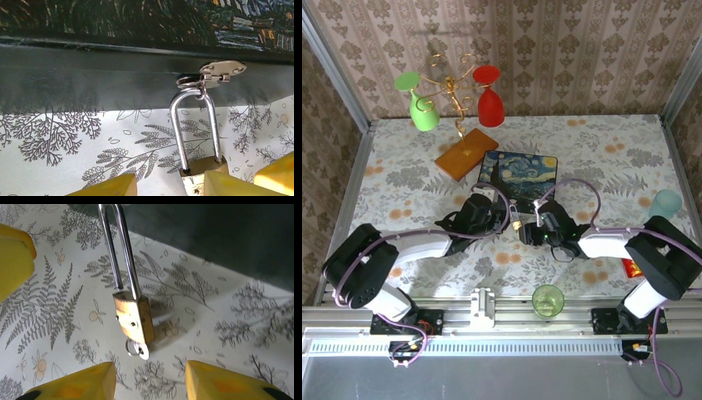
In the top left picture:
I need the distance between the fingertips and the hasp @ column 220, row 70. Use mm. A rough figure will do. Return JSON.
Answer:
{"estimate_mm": 53}
